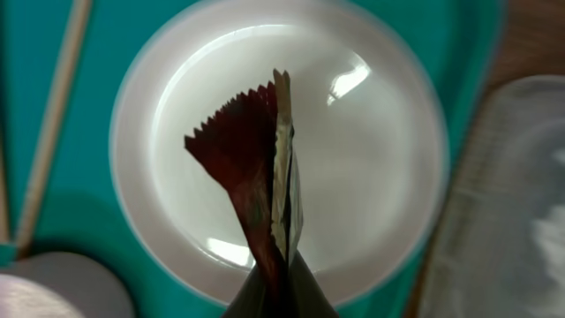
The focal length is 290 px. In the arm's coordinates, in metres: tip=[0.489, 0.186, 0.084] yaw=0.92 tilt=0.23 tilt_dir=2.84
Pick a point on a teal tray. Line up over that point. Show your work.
Teal tray: pixel (448, 29)
Where the gripper would land: (290, 193)
Offset right in the image ≈ 0.076 m
Offset up in the image ≈ 0.087 m
Image right, in the arm's axes = (cos(yaw), sin(yaw)) = (cos(0.92), sin(0.92)) = (0.606, 0.796)
Image up, in the arm's axes = (-sin(yaw), cos(yaw)) = (-0.796, 0.606)
Move = offset right × image right + offset up × image up = 0.076 × (0.606, 0.796) + 0.087 × (-0.796, 0.606) = (-0.023, 0.113) m
New position = tip + move = (0.489, 0.186) + (-0.023, 0.113) = (0.466, 0.299) m
Distance to move = √((-0.023)² + 0.113²) = 0.115 m
Lined up already (within 0.02 m)? 0.115 ≥ 0.02, so no
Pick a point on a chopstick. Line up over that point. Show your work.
Chopstick: pixel (64, 76)
Where the gripper would land: (290, 193)
Offset right in the image ≈ -0.131 m
Offset up in the image ≈ 0.065 m
Image right, in the arm's axes = (cos(yaw), sin(yaw)) = (cos(0.92), sin(0.92)) = (0.606, 0.796)
Image up, in the arm's axes = (-sin(yaw), cos(yaw)) = (-0.796, 0.606)
Move = offset right × image right + offset up × image up = -0.131 × (0.606, 0.796) + 0.065 × (-0.796, 0.606) = (-0.131, -0.065) m
New position = tip + move = (0.489, 0.186) + (-0.131, -0.065) = (0.358, 0.121) m
Distance to move = √((-0.131)² + (-0.065)²) = 0.146 m
Lined up already (within 0.02 m)? 0.146 ≥ 0.02, so no
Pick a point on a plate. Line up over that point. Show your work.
Plate: pixel (369, 140)
Where the gripper would land: (290, 193)
Offset right in the image ≈ 0.041 m
Offset up in the image ≈ 0.032 m
Image right, in the arm's axes = (cos(yaw), sin(yaw)) = (cos(0.92), sin(0.92)) = (0.606, 0.796)
Image up, in the arm's axes = (-sin(yaw), cos(yaw)) = (-0.796, 0.606)
Move = offset right × image right + offset up × image up = 0.041 × (0.606, 0.796) + 0.032 × (-0.796, 0.606) = (-0.001, 0.052) m
New position = tip + move = (0.489, 0.186) + (-0.001, 0.052) = (0.488, 0.238) m
Distance to move = √((-0.001)² + 0.052²) = 0.052 m
Lined up already (within 0.02 m)? 0.052 ≥ 0.02, so no
